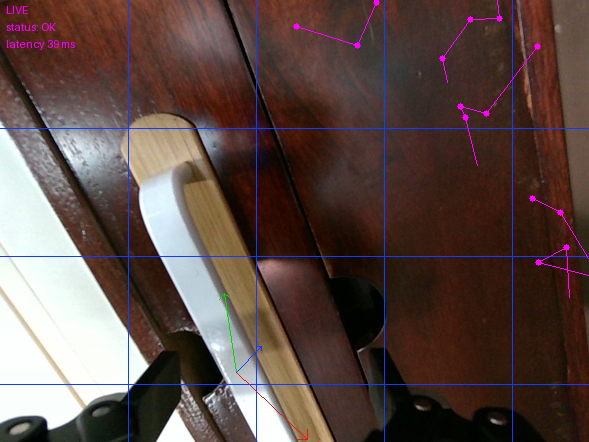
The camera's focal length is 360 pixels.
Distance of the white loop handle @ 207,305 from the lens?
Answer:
The white loop handle @ 207,305 sits about 12.4 centimetres away.
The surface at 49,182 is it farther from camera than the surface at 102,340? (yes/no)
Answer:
no
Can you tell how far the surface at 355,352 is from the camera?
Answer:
It's 17.1 centimetres away.
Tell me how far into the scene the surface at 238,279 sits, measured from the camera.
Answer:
Roughly 14.9 centimetres from the viewpoint.
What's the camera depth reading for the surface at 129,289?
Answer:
15.7 centimetres or so.
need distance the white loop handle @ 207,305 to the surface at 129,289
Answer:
I'd say 5.4 centimetres.
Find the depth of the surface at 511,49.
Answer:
Somewhere near 13.2 centimetres.
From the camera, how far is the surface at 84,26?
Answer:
It's about 12.3 centimetres away.
